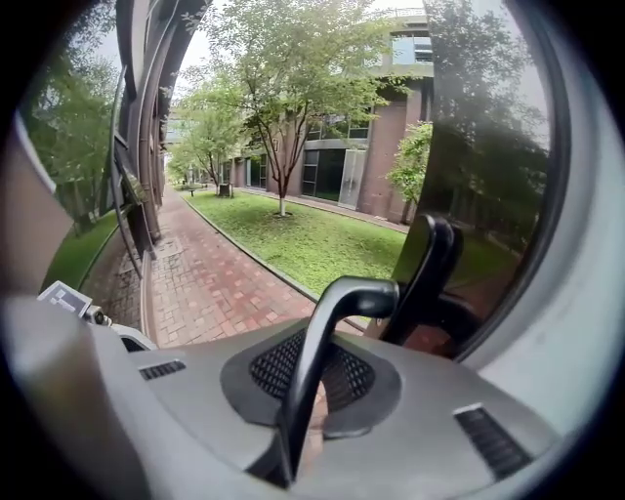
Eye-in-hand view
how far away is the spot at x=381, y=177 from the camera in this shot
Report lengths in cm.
513.0
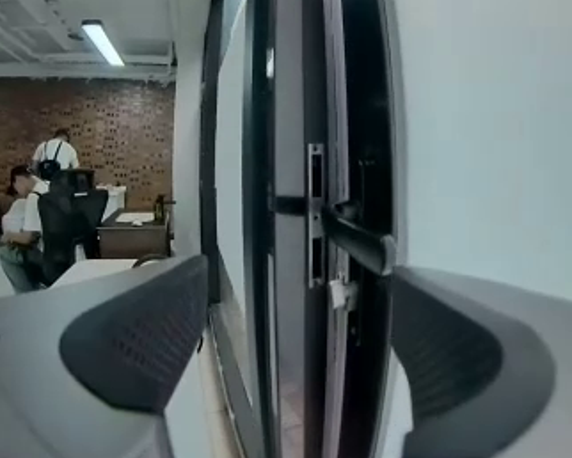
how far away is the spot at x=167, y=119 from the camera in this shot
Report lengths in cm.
441.4
